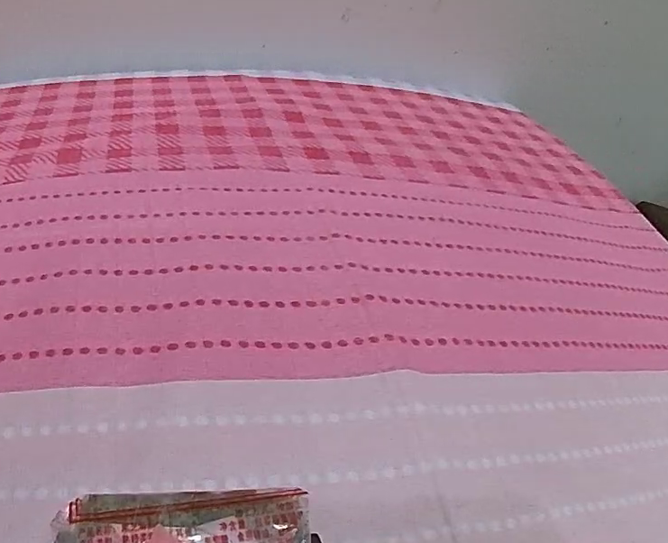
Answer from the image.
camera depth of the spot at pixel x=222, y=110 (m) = 0.32
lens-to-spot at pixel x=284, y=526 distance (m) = 0.10
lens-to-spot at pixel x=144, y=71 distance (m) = 0.38
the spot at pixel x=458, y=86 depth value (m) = 0.45
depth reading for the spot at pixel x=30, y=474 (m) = 0.12
